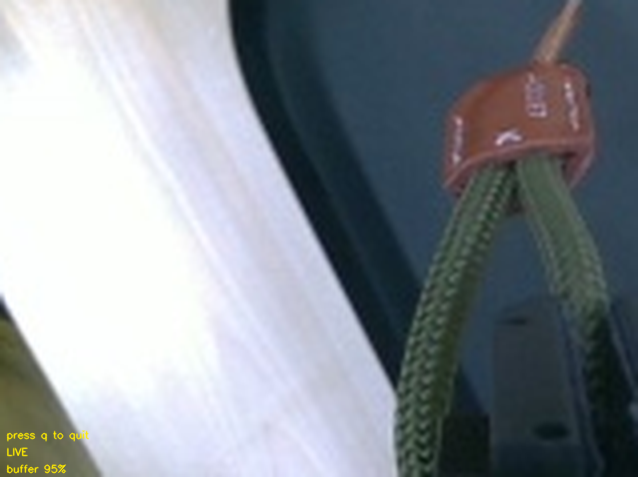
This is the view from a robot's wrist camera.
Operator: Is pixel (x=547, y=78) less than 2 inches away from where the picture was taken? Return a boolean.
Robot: False
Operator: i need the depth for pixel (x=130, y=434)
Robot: Around 13.8 inches.
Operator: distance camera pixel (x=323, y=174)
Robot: It's roughly 12.6 inches from the lens.
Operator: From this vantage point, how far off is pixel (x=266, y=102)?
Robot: Its depth is about 12.1 inches.
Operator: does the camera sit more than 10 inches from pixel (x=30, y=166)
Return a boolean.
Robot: True
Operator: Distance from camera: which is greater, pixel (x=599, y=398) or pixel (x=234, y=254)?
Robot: Pixel (x=234, y=254), I'd say.
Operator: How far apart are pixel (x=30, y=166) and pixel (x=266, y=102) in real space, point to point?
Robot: approx 4.0 inches
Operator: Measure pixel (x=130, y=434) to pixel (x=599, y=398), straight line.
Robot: Roughly 11.0 inches.
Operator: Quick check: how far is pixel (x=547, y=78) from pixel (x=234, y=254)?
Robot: approx 8.1 inches
